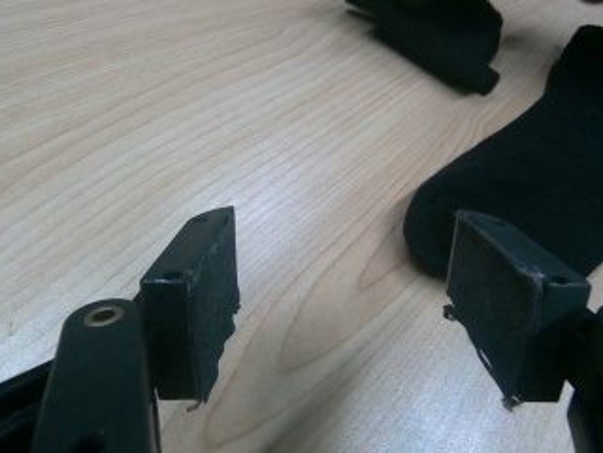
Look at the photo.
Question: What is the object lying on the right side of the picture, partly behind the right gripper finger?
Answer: It looks like a black sock.

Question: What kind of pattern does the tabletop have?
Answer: Light wood grain with curving lines

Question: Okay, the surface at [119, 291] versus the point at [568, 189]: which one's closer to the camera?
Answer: In this photo, of the surface at [119, 291] and the point at [568, 189], the one closer to the camera is the surface at [119, 291].

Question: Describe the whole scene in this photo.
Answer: Two dark gripper fingers with worn, ragged edges reach over a light wood-grain surface. A black sock-like item lies on the right, and another piece of dark fabric is bunched up near the top. The rest of the surface in view is mostly bare.

